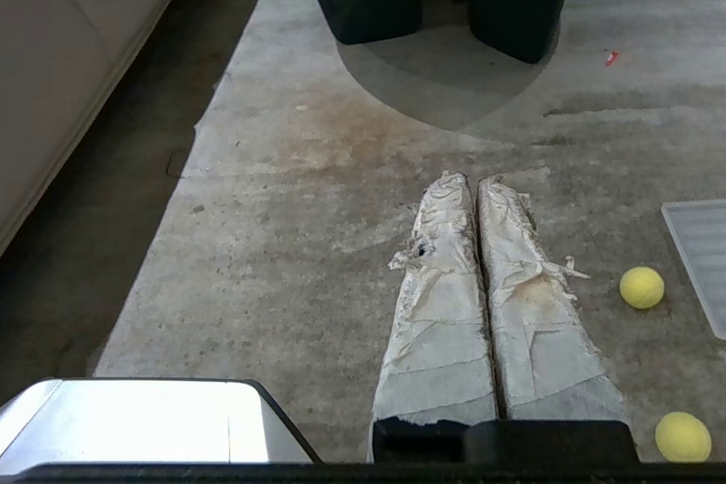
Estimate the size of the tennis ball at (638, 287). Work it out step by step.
True size ≈ 6.3 cm
Opposite edges: (620, 287), (663, 287)
Size in pixels = 663 - 620 = 43 px
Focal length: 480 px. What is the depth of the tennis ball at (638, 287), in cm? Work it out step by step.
Depth = focal length * true size / size in pixels = 480 * 6.3 / 43 = 70.3 cm
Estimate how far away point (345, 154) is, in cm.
101.5
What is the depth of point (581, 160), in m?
0.96
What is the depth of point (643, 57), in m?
1.19
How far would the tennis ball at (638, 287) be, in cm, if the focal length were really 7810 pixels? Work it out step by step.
Depth = focal length * true size / size in pixels = 7810 * 6.3 / 43 = 1144.3 cm
